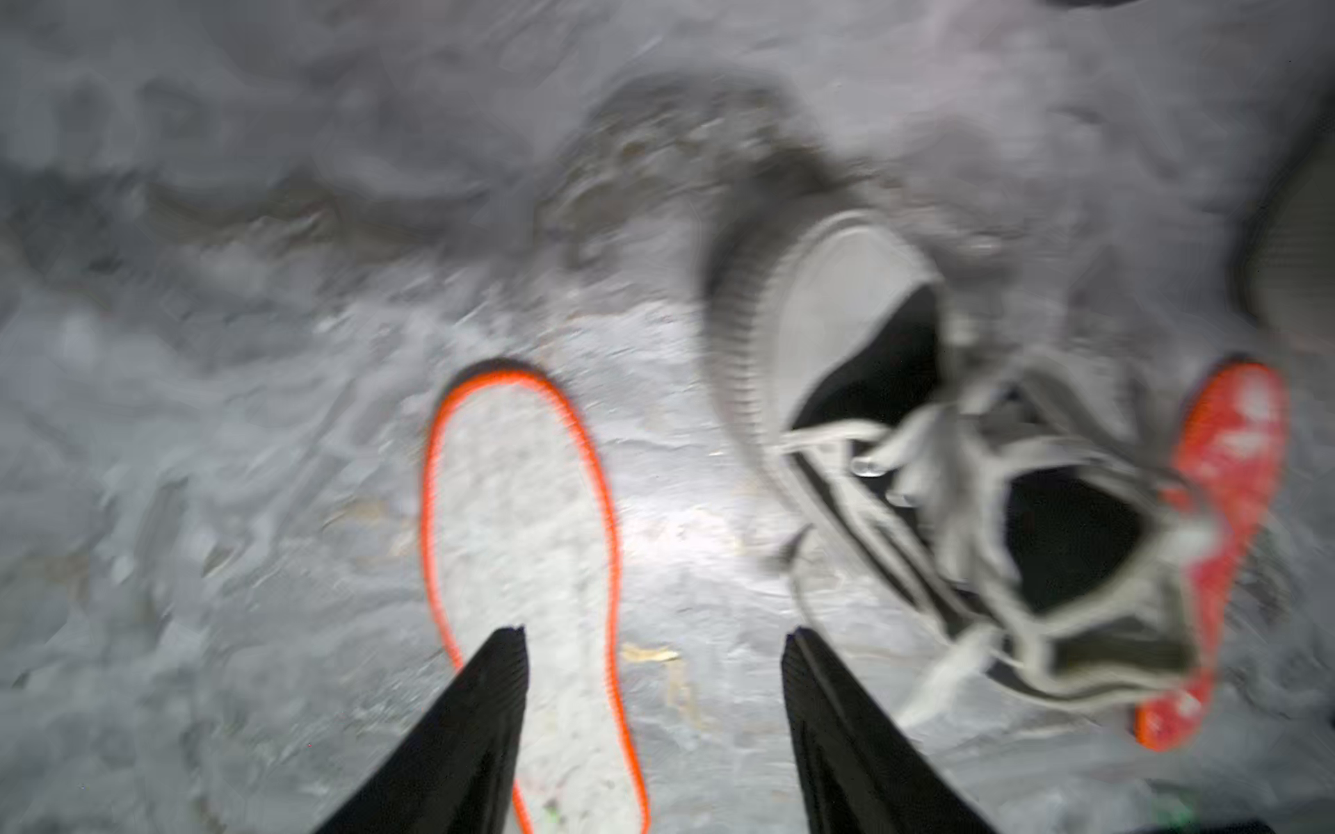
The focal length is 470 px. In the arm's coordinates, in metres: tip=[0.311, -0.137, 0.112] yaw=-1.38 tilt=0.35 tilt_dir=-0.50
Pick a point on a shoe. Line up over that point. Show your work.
Shoe: at (966, 488)
Where the gripper would land: (600, 472)
Offset right in the image ≈ 0.102 m
Offset up in the image ≈ 0.014 m, ignoring height (the point only appears below the landing spot because of the viewpoint)
Image right, in the arm's axes = (cos(yaw), sin(yaw)) = (cos(-1.38), sin(-1.38)) = (0.190, -0.982)
Image up, in the arm's axes = (-sin(yaw), cos(yaw)) = (0.982, 0.190)
Move = offset right × image right + offset up × image up = 0.102 × (0.190, -0.982) + 0.014 × (0.982, 0.190) = (0.033, -0.098) m
Target = tip + move = (0.311, -0.137) + (0.033, -0.098) = (0.344, -0.235) m
Distance to move = √(0.033² + (-0.098)²) = 0.103 m
Lined up before moving (within 0.02 m)? 0.103 ≥ 0.02, so no
